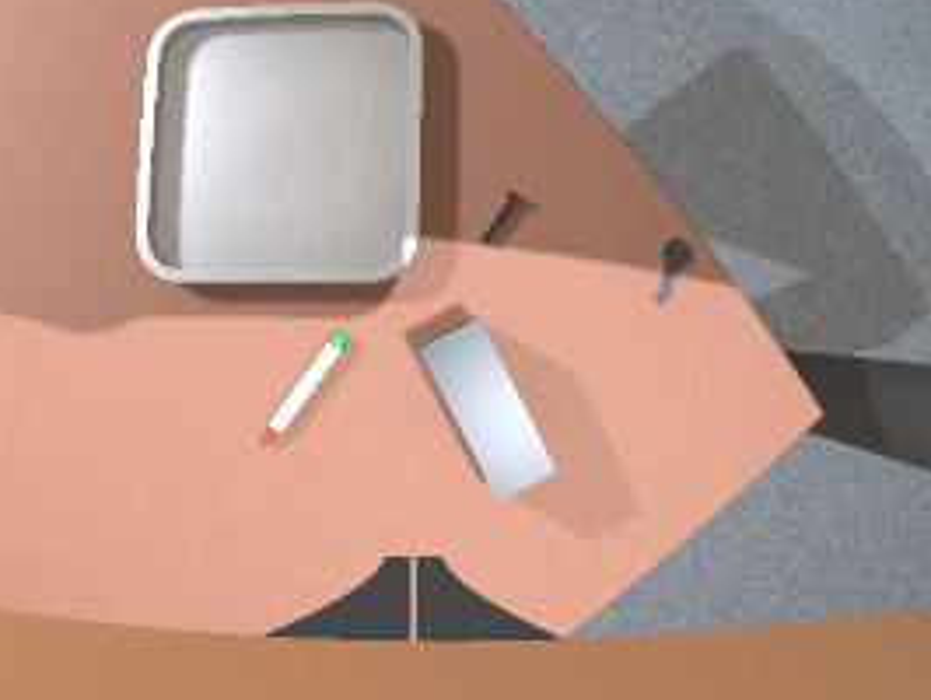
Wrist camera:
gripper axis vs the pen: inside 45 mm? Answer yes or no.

No.

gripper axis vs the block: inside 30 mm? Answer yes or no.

No.

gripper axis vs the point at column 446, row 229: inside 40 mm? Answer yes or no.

No.

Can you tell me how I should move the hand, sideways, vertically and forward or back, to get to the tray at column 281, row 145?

83 mm to the left, then 146 mm up, then 316 mm forward.

